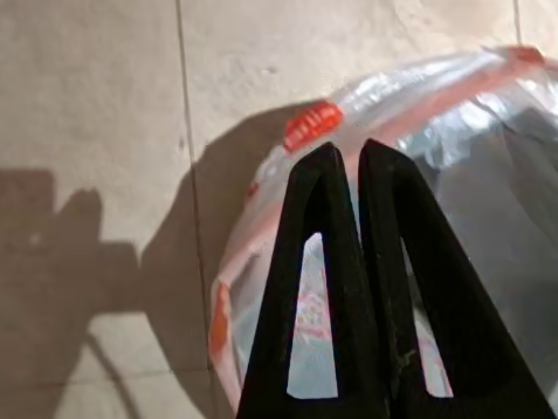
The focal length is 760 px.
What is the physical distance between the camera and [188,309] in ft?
2.074

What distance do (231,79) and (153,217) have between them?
13.0cm

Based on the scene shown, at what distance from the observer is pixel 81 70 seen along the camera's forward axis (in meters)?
0.601

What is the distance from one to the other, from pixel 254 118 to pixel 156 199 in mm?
105

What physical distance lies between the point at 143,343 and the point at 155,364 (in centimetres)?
2.0

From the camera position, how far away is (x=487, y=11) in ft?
2.145

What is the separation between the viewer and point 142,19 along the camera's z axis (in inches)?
23.87

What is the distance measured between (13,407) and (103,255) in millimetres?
140

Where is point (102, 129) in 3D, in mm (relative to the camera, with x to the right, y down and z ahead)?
(-141, -64, 607)

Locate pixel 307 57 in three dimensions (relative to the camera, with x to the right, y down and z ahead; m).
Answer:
(0.023, -0.125, 0.629)

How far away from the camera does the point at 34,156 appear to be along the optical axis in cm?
60.1

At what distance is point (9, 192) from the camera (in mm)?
603

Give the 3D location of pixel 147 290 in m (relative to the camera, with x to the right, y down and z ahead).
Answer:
(-0.108, 0.067, 0.627)

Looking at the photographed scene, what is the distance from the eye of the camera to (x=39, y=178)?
0.606 meters

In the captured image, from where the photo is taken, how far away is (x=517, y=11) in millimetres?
658

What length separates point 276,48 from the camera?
62.4 cm
